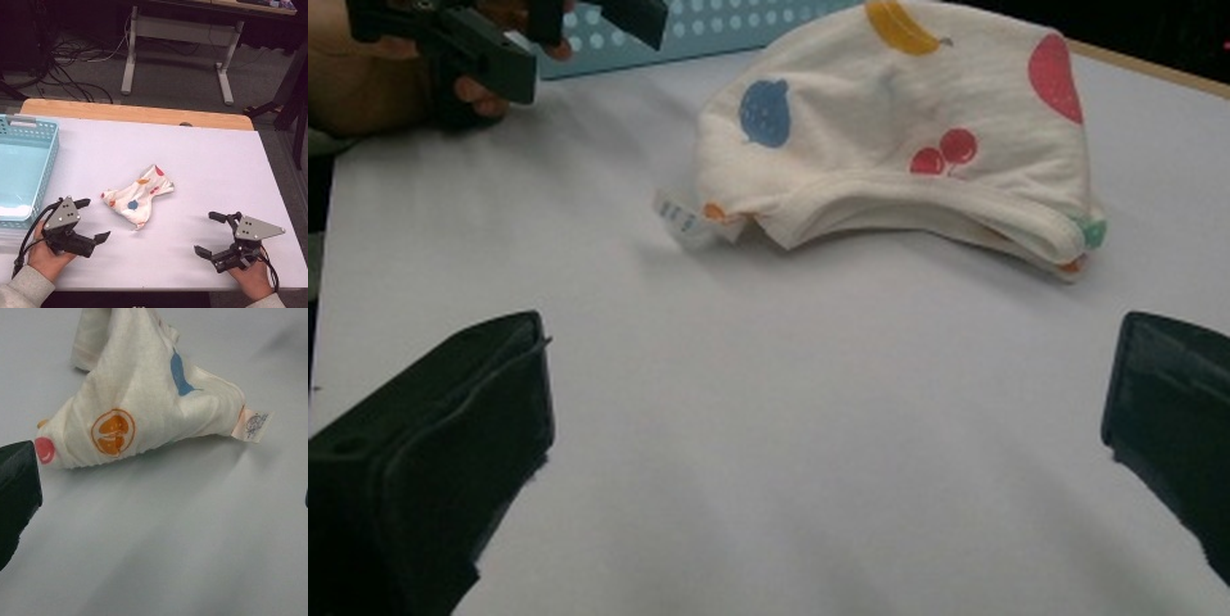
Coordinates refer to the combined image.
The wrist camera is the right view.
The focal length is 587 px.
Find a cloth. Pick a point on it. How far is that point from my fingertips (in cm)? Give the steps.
Where the fingertips would meet: pixel (823, 326), depth ≈ 11.2 cm
Cloth: pixel (908, 133), depth ≈ 23.4 cm
Forward = object depth − fingertip depth = 23.4 − 11.2 = 12.2 cm
Right of the fingertips ≈ 4.4 cm
Down from the fingertips ≈ -7.0 cm
Straight-line distance = √(forward² + right² + down²) = √(12.2² + 4.4² + (-7.0)²) = 14.7 cm
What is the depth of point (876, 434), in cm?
16.9
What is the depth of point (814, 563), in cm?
13.9
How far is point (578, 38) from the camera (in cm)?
38.9
